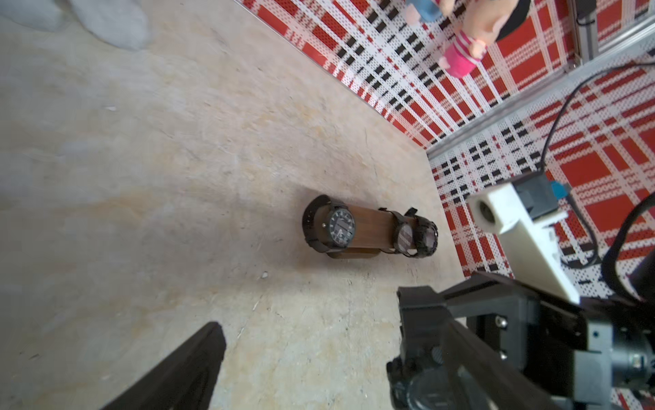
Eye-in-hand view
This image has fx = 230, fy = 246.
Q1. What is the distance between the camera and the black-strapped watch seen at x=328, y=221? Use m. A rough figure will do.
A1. 0.25 m

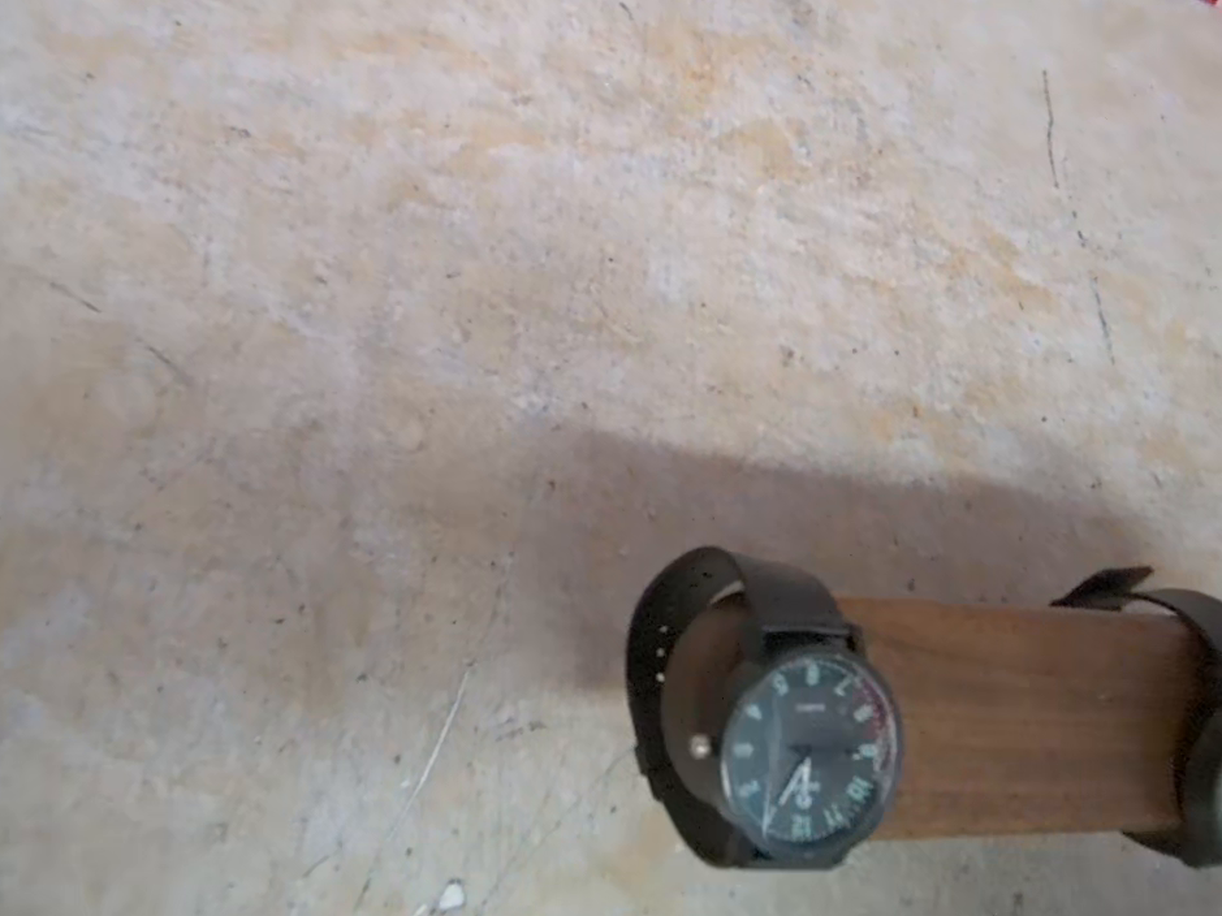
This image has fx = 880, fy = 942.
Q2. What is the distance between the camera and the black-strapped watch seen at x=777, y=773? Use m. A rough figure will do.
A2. 0.17 m

